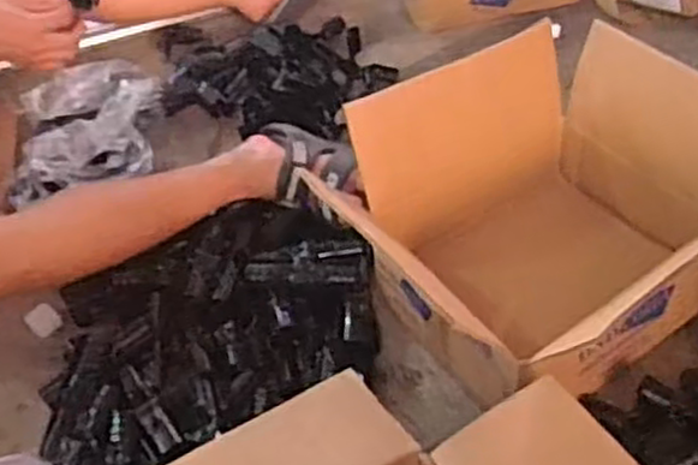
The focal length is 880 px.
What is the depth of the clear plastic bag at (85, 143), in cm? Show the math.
Edge pixels: (21, 108), (159, 108)
True span ≈ 19.3 cm
Span in the image = 159 - 21 = 138 px
Distance from the camera = focal length * true span / span in the image = 880 * 19.3 / 138 = 123.1 cm
